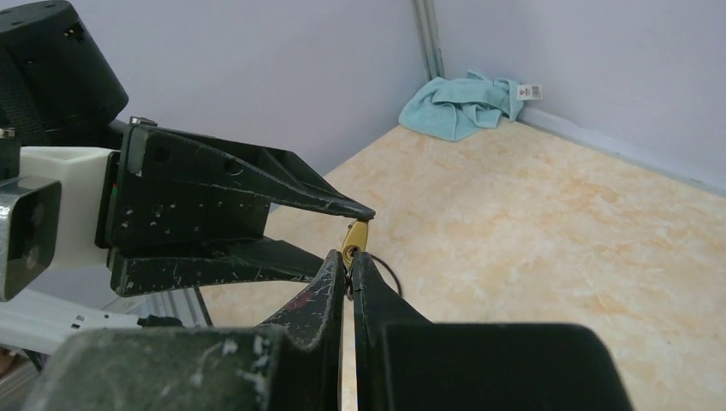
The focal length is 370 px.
Prompt: Compared to pixel (x=166, y=248), how much farther from the lens is pixel (x=297, y=47)? Tell me briefly.
Response: About 52.6 cm further away.

Prompt: I need the actual distance from pixel (x=253, y=134) to pixel (x=417, y=200), not the on-screen one. Tell me briefly.
Response: Estimated: 35.5 cm.

Prompt: What's the z-distance of pixel (x=417, y=200) from the camera? Tell me briefly.
Response: Depth: 69.2 cm.

Prompt: In terms of distance to the camera, which is greater: pixel (x=172, y=161) or pixel (x=253, y=134)? Tell me briefly.
Response: Pixel (x=253, y=134).

Prompt: I need to know if pixel (x=231, y=17) is closer than 150 cm to the camera. (yes/no)
Response: Yes.

Prompt: If I'm looking through this camera, how far away is pixel (x=544, y=126)? Tell me briefly.
Response: Close to 73.2 cm.

